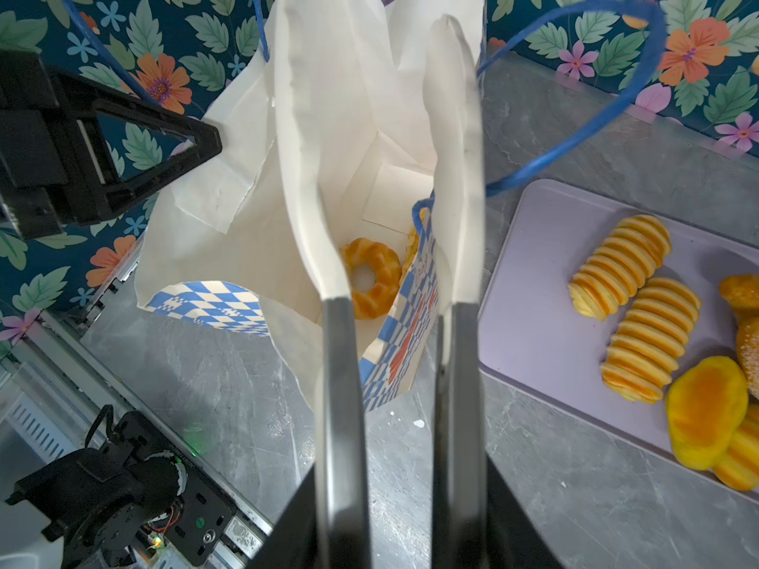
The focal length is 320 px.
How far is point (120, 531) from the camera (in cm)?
30.6
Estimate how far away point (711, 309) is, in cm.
40.1
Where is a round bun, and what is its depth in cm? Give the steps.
Location: (705, 411)
Endpoints: (677, 459), (730, 359)
Size in pixels = sqrt((730 - 677)^2 + (459 - 359)^2) = 113 px
Physical size ≈ 12.3 cm
Depth = focal length * physical size / size in pixels = 320 * 12.3 / 113 = 34.8 cm
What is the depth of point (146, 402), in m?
0.44
